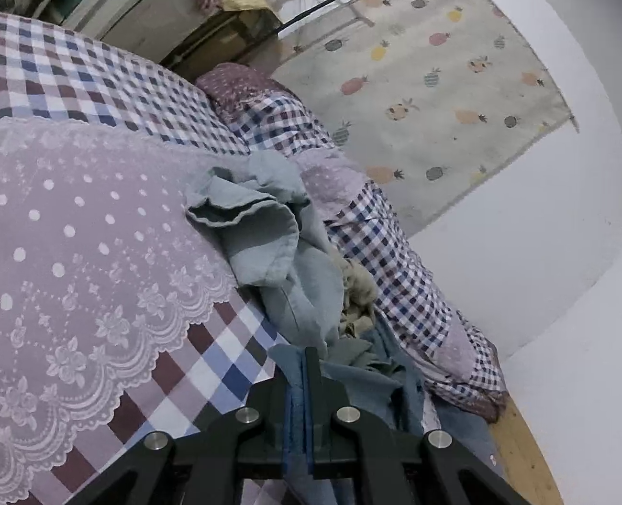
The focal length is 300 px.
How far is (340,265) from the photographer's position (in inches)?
20.96

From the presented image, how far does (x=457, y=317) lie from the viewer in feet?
3.895

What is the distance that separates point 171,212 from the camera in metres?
0.269

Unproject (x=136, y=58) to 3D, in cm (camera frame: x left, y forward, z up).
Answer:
(35.8, 44.4, 42.8)

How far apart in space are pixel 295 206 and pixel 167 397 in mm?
304

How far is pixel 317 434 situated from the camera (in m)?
0.070

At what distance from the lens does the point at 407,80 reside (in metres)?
1.232

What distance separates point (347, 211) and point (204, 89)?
1.919 ft

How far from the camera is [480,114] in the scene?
4.038ft

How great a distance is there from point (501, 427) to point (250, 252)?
1.564 m

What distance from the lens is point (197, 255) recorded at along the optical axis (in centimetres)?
26.9

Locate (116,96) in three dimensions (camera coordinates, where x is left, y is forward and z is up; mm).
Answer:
(259, 296, 223)

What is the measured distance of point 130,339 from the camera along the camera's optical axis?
0.515 ft

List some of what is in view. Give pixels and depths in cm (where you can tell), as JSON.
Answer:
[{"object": "pineapple-print mat", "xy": [433, 93], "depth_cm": 123.4}, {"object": "blue garment", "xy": [361, 389]}, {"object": "checked sheet", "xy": [213, 379], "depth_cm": 20.0}, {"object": "lilac dotted lace panel", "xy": [36, 246]}, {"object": "rolled checked quilt", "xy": [299, 126], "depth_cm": 90.7}]

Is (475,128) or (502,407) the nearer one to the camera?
(502,407)

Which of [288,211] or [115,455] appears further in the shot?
[288,211]

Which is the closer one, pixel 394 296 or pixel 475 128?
pixel 394 296

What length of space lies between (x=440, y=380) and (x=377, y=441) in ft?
3.971
